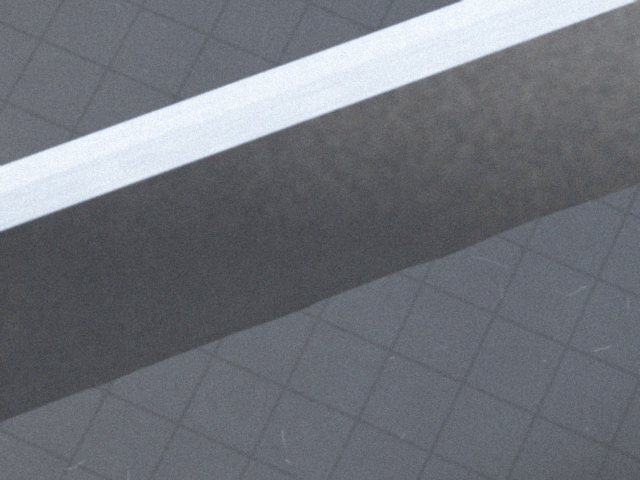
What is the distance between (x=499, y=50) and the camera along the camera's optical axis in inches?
24.64

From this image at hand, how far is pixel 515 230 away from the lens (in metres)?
0.985

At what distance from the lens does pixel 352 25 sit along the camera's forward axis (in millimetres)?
1019

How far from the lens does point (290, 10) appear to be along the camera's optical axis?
102.2 cm

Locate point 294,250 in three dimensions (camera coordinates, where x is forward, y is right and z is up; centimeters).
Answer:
(69.8, -0.8, -0.3)

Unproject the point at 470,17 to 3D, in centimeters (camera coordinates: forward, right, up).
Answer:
(62.6, 4.0, 6.0)

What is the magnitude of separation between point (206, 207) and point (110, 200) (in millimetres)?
38

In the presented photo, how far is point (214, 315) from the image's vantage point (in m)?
0.721

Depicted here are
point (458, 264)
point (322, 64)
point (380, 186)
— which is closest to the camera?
point (322, 64)

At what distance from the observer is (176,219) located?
0.644 metres

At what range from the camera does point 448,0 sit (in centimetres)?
102.4

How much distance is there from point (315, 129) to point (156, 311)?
0.334ft

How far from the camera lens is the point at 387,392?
0.960 m

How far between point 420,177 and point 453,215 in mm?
40

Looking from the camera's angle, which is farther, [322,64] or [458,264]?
[458,264]

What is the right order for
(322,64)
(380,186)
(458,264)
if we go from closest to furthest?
(322,64), (380,186), (458,264)

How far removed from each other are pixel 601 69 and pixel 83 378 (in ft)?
0.619

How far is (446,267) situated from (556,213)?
5.3 centimetres

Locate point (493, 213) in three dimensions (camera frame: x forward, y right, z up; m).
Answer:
(0.736, 0.055, 0.008)

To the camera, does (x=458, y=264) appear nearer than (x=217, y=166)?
No

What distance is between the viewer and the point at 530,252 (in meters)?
0.982

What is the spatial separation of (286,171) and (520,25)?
0.249ft

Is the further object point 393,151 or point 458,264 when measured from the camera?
point 458,264
